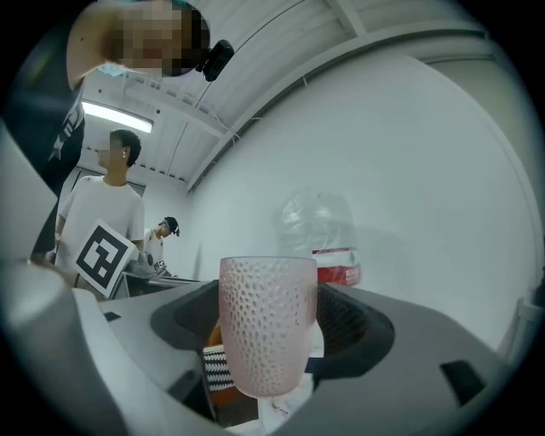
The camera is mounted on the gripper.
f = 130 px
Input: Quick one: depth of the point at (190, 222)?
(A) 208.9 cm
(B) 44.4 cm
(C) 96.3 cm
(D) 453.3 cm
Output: A
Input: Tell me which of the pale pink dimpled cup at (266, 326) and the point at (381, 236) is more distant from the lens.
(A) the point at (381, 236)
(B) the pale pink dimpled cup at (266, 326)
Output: A
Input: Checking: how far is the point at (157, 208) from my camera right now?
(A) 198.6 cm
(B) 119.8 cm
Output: A
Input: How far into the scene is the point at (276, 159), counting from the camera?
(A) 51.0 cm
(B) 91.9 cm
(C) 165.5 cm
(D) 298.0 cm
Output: B
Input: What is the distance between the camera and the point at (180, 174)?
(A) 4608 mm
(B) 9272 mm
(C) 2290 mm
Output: C
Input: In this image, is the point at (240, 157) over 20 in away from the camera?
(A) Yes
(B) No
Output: A
